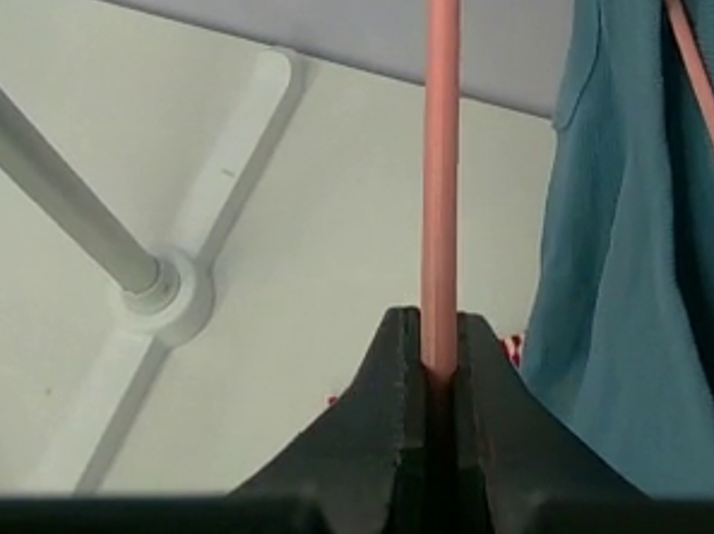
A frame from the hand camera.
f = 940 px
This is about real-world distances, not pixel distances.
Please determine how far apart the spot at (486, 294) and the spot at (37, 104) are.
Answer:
365 mm
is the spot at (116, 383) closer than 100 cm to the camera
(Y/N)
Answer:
Y
